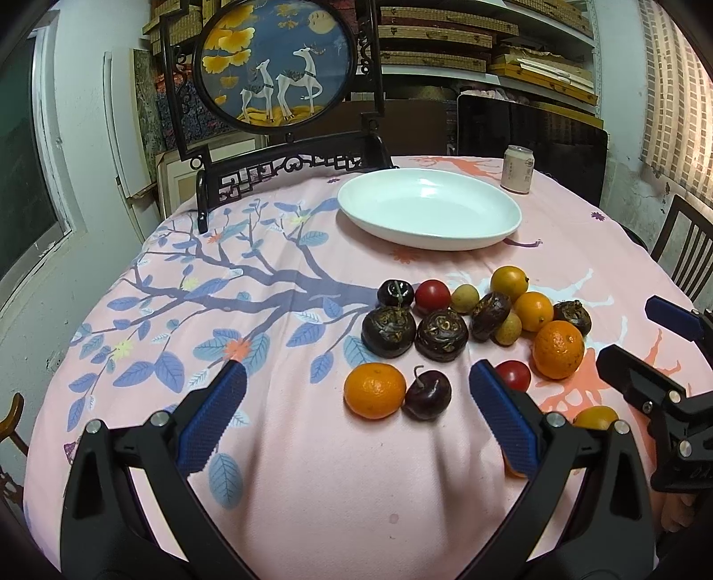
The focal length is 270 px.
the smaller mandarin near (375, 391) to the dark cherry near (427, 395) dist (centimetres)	3.1
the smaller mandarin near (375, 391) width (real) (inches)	1.5
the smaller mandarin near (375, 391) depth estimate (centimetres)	15.2
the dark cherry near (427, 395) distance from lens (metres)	0.151
